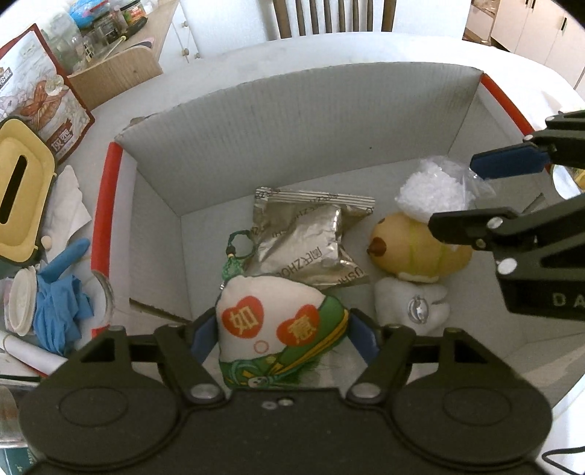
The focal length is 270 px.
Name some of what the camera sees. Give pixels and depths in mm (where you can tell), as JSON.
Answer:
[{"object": "silver foil packet", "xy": [307, 241]}, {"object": "yellow plush toy", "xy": [413, 252], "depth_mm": 153}, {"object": "white cardboard box", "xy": [293, 121], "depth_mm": 179}, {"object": "yellow tissue box", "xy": [22, 197]}, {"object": "red snack bag", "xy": [40, 95]}, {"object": "white plush", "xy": [410, 307], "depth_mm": 162}]

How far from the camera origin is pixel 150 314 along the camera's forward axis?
148 millimetres

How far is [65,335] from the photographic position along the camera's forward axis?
0.188 m

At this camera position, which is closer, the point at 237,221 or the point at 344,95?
the point at 344,95

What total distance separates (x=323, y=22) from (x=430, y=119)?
35.56 inches

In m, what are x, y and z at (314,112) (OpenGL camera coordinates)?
(0.017, 0.095, -0.175)

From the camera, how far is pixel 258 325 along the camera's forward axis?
11.6 cm

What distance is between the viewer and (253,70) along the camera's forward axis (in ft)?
0.986

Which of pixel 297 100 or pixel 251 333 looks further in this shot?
pixel 297 100

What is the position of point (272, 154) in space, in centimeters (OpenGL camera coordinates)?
(-1.3, 7.2, -20.2)

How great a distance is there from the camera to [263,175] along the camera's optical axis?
21.9cm

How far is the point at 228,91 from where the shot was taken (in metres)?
0.151

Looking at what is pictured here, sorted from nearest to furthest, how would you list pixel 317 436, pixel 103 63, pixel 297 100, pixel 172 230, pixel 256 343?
1. pixel 317 436
2. pixel 256 343
3. pixel 297 100
4. pixel 172 230
5. pixel 103 63

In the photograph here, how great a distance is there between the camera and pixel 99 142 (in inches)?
11.60

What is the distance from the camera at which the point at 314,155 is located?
211 millimetres

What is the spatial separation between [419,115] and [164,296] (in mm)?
235

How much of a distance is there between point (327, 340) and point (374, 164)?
0.564ft

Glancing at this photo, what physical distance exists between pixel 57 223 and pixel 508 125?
1.511ft
